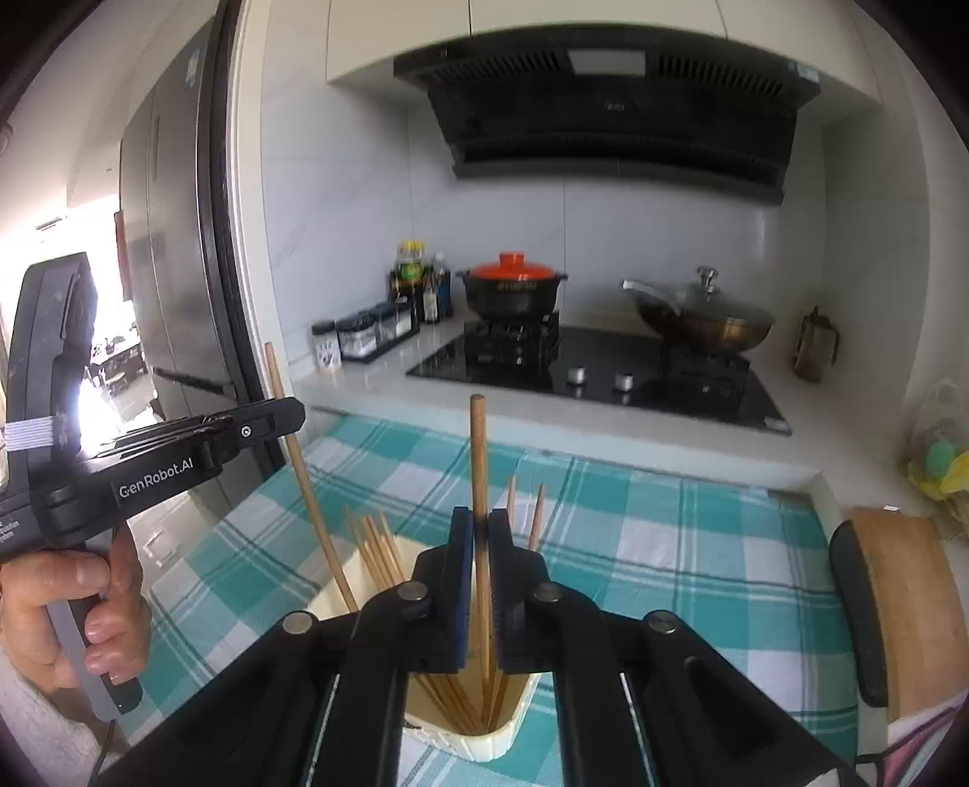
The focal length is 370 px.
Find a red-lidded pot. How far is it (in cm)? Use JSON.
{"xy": [509, 288], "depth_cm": 71.7}
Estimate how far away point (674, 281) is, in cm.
86.6
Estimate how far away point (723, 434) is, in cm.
50.0
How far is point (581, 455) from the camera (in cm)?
55.5
